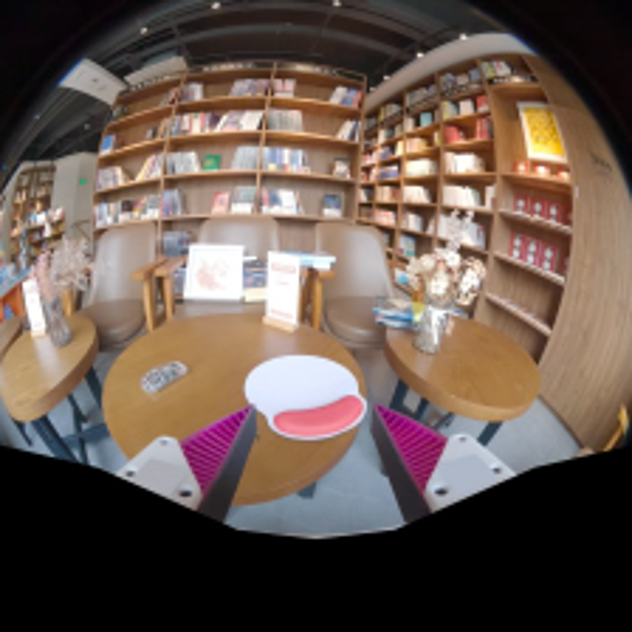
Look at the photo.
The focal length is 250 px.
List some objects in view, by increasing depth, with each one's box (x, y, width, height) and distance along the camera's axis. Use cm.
1. red sausage-shaped object: [274, 395, 90, 42], 39.5 cm
2. round wooden side table: [384, 316, 158, 127], 59.0 cm
3. round wooden side table: [104, 313, 263, 192], 59.2 cm
4. glass vase: [412, 302, 39, 54], 65.0 cm
5. white sign stand: [262, 251, 37, 82], 67.8 cm
6. brown leather chair: [82, 223, 82, 127], 99.4 cm
7. white framed picture: [183, 245, 60, 57], 115.3 cm
8. brown leather chair: [155, 214, 124, 108], 126.1 cm
9. brown leather chair: [316, 223, 79, 127], 140.9 cm
10. book: [203, 155, 17, 17], 180.9 cm
11. book: [231, 186, 26, 28], 186.3 cm
12. book: [333, 158, 17, 20], 199.4 cm
13. book: [212, 192, 19, 22], 201.9 cm
14. book: [322, 195, 19, 22], 218.0 cm

